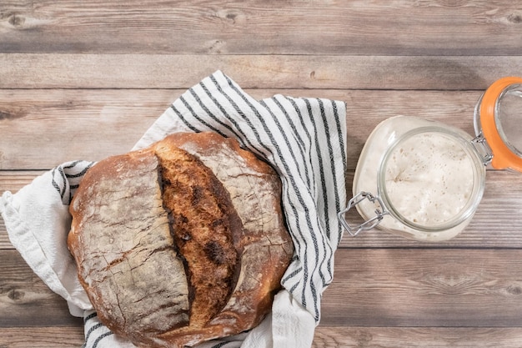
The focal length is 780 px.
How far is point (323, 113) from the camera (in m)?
0.757
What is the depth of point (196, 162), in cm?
68.6
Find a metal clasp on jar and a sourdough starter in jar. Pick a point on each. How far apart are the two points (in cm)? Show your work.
Metal clasp on jar: pixel (367, 223), depth: about 74.4 cm
Sourdough starter in jar: pixel (420, 178), depth: about 71.3 cm
Difference in the image plane: about 6.2 cm
Depth difference = 74.4 - 71.3 = 3.1 cm
Distance = sqrt(difference in the image plane^2 + depth difference^2) = sqrt(6.2^2 + 3.1^2) = 6.9 cm
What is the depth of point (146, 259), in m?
0.671
